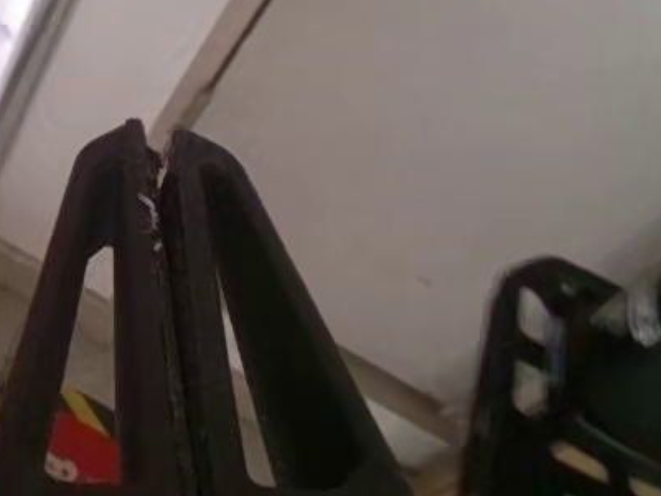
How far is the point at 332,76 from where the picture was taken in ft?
3.66

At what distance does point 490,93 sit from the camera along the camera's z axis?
1.10 m

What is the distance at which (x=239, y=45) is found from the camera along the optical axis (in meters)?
1.09

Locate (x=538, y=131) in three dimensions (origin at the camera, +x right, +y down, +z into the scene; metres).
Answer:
(0.194, -0.117, 1.138)

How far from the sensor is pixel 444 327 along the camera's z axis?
1.40 m

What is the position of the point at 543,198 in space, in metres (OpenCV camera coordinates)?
(0.210, -0.054, 1.207)

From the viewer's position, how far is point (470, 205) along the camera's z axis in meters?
1.23

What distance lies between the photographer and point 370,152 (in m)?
1.19

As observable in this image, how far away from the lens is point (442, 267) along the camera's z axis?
51.76 inches

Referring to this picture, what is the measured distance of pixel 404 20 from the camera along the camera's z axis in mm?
1052

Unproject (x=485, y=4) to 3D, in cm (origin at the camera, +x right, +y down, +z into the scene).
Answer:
(13.2, -22.1, 102.3)

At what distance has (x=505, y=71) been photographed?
3.536 feet
